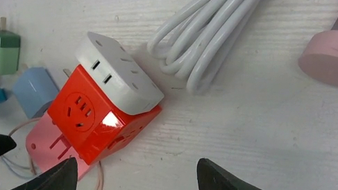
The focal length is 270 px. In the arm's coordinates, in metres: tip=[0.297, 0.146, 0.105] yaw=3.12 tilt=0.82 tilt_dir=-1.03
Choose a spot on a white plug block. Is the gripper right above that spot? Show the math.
White plug block: at (119, 74)
Going straight down, the gripper lands at: (194, 132)
Gap right in the picture ≈ -0.028 m
Gap up in the picture ≈ 0.048 m
Picture right, in the arm's axes = (cos(yaw), sin(yaw)) = (cos(3.12), sin(3.12)) = (-1.000, 0.022)
Picture up, in the arm's axes = (-sin(yaw), cos(yaw)) = (-0.022, -1.000)
Move = gap right · picture right + gap up · picture up = -0.028 · (-1.000, 0.022) + 0.048 · (-0.022, -1.000) = (0.027, -0.049) m
New position = tip + move = (0.297, 0.146) + (0.027, -0.049) = (0.324, 0.097) m
Distance to move = √(0.027² + (-0.049)²) = 0.056 m
Lined up (within 0.02 m)? 0.056 ≥ 0.02, so no
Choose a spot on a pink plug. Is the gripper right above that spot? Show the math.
Pink plug: at (328, 58)
Going straight down, the gripper lands at: (194, 132)
Gap right in the picture ≈ 0.085 m
Gap up in the picture ≈ 0.057 m
Picture right, in the arm's axes = (cos(yaw), sin(yaw)) = (cos(3.12), sin(3.12)) = (-1.000, 0.022)
Picture up, in the arm's axes = (-sin(yaw), cos(yaw)) = (-0.022, -1.000)
Move = gap right · picture right + gap up · picture up = 0.085 · (-1.000, 0.022) + 0.057 · (-0.022, -1.000) = (-0.086, -0.055) m
New position = tip + move = (0.297, 0.146) + (-0.086, -0.055) = (0.211, 0.091) m
Distance to move = √((-0.086)² + (-0.055)²) = 0.102 m
Lined up (within 0.02 m)? 0.102 ≥ 0.02, so no
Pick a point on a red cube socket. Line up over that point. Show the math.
Red cube socket: at (94, 119)
Going straight down, the gripper lands at: (194, 132)
Gap right in the picture ≈ -0.057 m
Gap up in the picture ≈ 0.016 m
Picture right, in the arm's axes = (cos(yaw), sin(yaw)) = (cos(3.12), sin(3.12)) = (-1.000, 0.022)
Picture up, in the arm's axes = (-sin(yaw), cos(yaw)) = (-0.022, -1.000)
Move = gap right · picture right + gap up · picture up = -0.057 · (-1.000, 0.022) + 0.016 · (-0.022, -1.000) = (0.057, -0.017) m
New position = tip + move = (0.297, 0.146) + (0.057, -0.017) = (0.354, 0.129) m
Distance to move = √(0.057² + (-0.017)²) = 0.059 m
Lined up before moving (within 0.02 m)? 0.059 ≥ 0.02, so no
